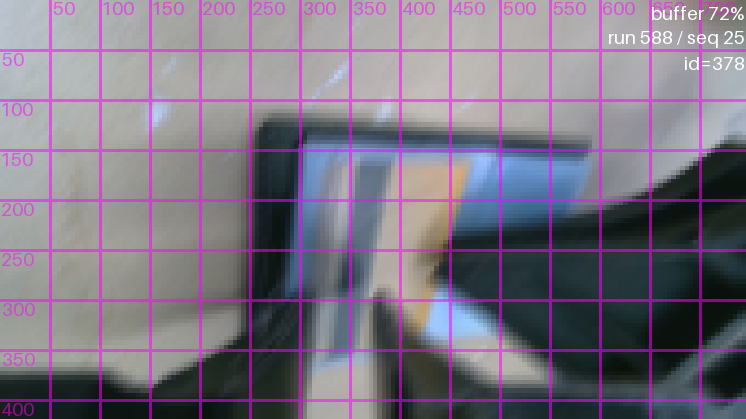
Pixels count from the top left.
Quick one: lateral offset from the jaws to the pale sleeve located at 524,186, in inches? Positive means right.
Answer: 3.1
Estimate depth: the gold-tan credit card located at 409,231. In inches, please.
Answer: 6.2
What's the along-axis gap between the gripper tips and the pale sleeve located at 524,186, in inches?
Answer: 2.1
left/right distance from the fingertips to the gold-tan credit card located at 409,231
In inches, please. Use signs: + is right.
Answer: 1.0
